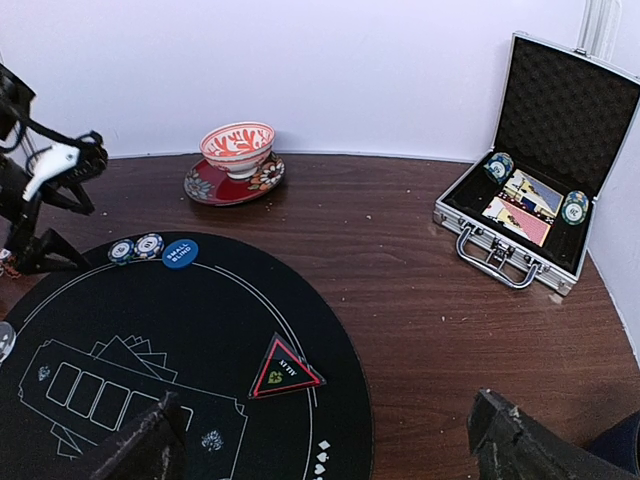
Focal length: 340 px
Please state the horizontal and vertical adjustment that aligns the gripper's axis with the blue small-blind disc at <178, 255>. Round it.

left by 18 cm, then down by 9 cm

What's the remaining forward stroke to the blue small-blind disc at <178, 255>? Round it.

29 cm

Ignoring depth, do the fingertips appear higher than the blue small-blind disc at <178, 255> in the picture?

no

